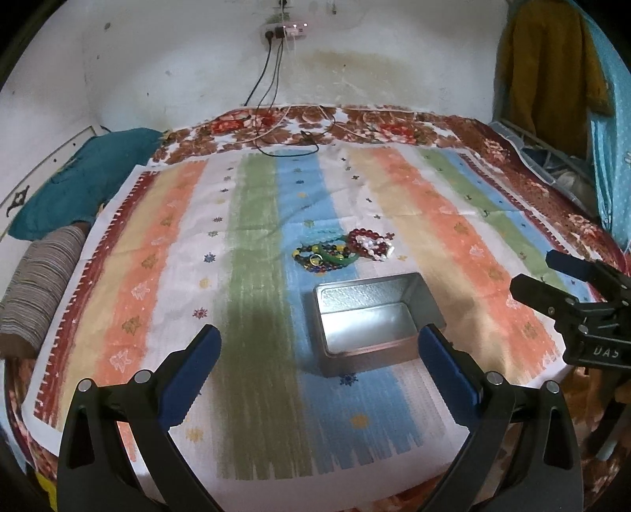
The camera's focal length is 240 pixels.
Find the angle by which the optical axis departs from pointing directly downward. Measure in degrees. 44 degrees
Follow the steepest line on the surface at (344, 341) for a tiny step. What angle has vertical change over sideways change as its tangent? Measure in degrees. 2 degrees
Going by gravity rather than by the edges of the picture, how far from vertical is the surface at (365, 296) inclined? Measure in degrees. 5 degrees
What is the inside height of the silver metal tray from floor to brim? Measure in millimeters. 59 mm
